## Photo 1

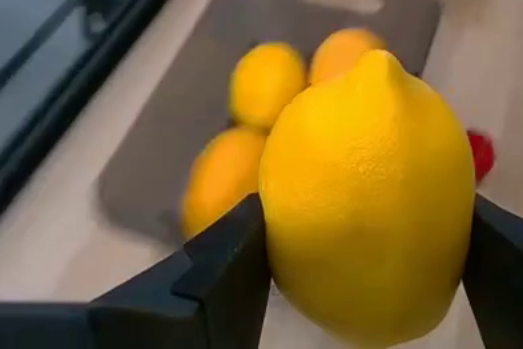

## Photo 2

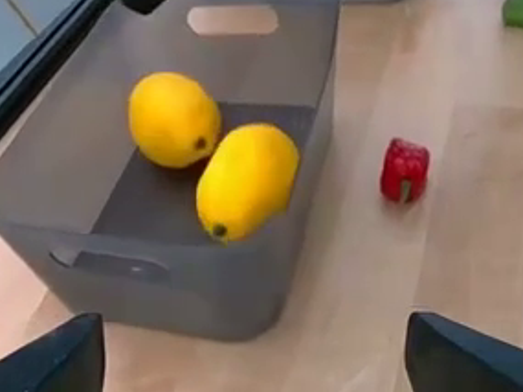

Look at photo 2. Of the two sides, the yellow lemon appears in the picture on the left.
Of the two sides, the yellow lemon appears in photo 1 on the right.
